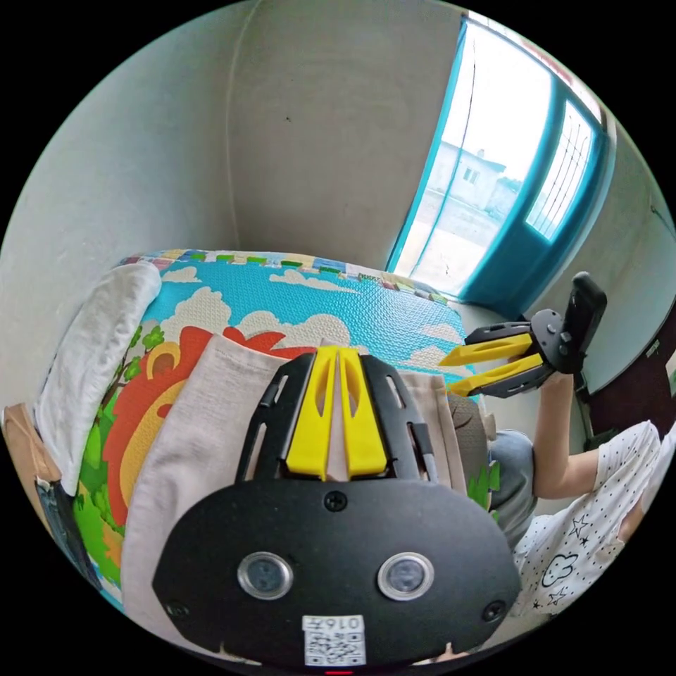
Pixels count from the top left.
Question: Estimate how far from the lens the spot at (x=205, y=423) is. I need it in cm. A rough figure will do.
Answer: 23 centimetres

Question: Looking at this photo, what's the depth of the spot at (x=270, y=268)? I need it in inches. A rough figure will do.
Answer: 17 inches

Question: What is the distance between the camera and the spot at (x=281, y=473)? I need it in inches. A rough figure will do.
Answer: 2 inches

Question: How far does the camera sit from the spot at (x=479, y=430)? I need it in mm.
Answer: 291 millimetres

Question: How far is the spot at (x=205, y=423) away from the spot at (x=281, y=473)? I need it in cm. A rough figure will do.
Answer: 26 centimetres

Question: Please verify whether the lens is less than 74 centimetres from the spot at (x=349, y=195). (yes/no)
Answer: no

